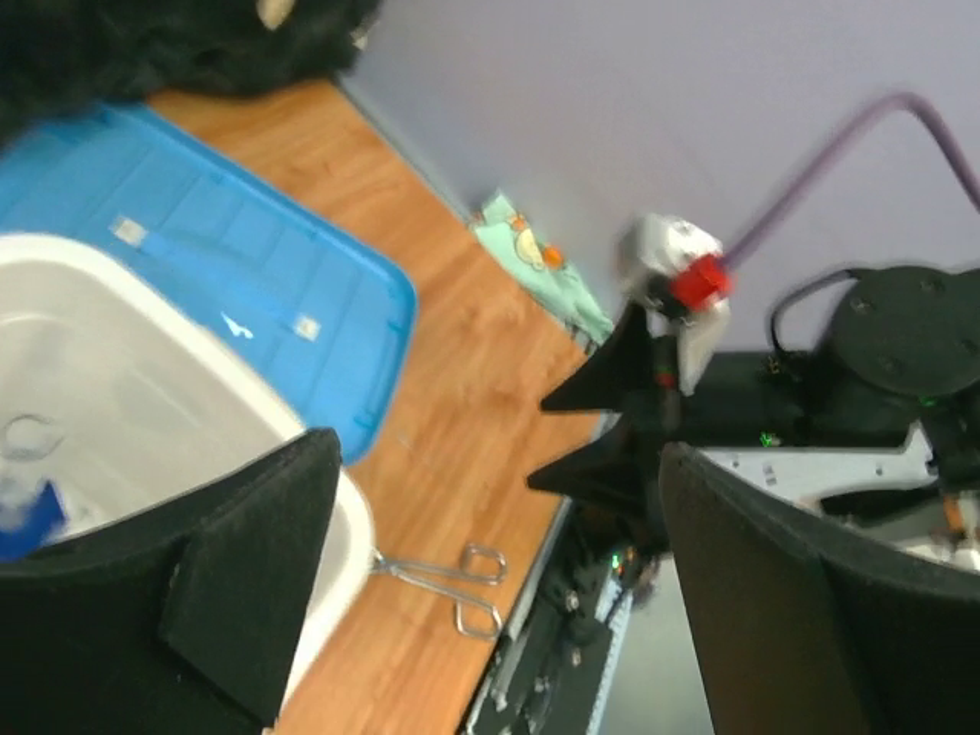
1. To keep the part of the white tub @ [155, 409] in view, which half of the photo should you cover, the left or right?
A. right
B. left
A. right
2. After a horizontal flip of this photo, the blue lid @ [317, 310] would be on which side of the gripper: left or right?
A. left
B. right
B. right
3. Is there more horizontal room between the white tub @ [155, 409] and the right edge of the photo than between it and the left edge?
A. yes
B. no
A. yes
